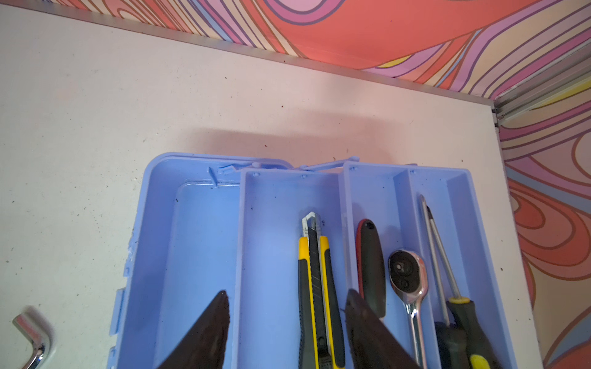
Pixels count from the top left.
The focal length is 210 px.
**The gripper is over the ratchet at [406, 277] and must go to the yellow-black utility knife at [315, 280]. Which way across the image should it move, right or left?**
left

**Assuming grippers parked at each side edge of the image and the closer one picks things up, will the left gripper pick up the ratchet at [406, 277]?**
no

